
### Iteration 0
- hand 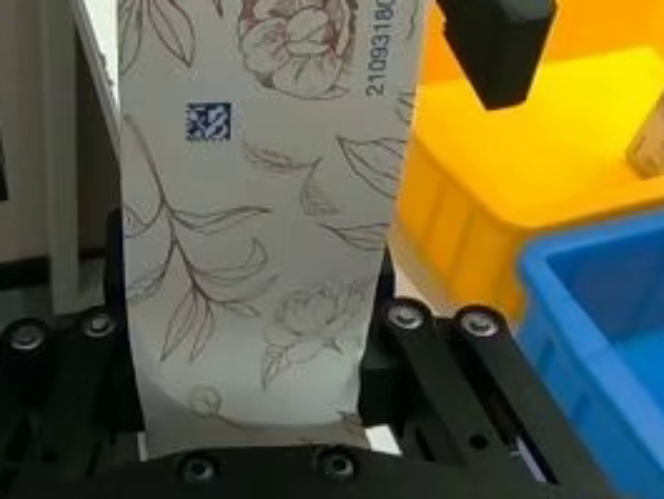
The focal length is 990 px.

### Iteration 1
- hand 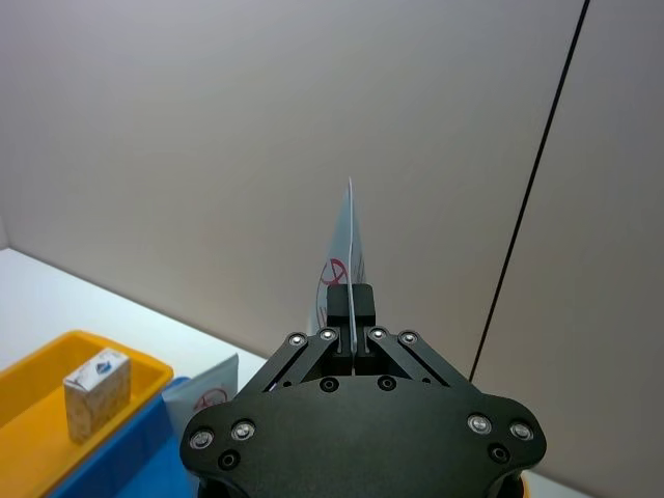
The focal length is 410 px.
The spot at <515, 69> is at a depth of 350 millimeters.
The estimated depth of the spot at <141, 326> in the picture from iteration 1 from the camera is 672 millimeters.
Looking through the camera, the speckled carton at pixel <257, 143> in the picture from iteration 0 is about 120 millimeters away.
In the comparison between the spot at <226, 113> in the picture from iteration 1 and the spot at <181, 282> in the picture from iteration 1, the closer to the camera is the spot at <226, 113> in the picture from iteration 1.
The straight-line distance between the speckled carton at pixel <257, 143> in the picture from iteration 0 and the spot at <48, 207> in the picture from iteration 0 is 1128 millimeters.
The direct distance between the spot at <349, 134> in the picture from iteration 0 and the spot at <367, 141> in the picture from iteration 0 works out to 3 millimeters.
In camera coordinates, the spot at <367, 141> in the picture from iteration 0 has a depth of 123 millimeters.
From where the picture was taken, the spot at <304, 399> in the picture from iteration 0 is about 146 millimeters away.
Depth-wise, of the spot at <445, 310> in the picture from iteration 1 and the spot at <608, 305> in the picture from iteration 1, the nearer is the spot at <608, 305> in the picture from iteration 1.
